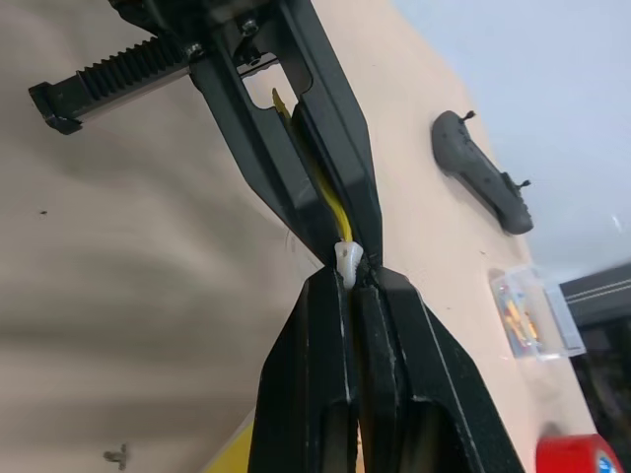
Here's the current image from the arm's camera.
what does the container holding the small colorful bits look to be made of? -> It looks like clear plastic.
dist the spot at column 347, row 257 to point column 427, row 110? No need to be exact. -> about 470 mm
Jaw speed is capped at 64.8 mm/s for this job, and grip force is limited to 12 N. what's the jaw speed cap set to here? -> The jaw speed cap is 64.8 mm/s.
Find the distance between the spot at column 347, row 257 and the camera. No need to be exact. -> about 98 mm
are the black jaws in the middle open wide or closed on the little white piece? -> closed on it
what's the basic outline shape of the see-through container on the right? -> Rectangular
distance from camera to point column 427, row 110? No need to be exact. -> about 511 mm
